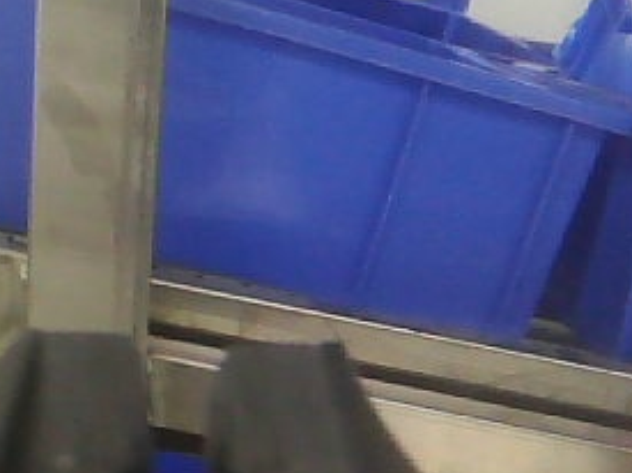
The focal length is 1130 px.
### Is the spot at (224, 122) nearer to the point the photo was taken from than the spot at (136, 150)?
no

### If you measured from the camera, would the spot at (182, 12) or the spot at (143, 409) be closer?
the spot at (143, 409)

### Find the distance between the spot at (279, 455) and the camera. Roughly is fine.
4 inches

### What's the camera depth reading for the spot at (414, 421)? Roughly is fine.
25 inches

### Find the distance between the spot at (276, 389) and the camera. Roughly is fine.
4 inches

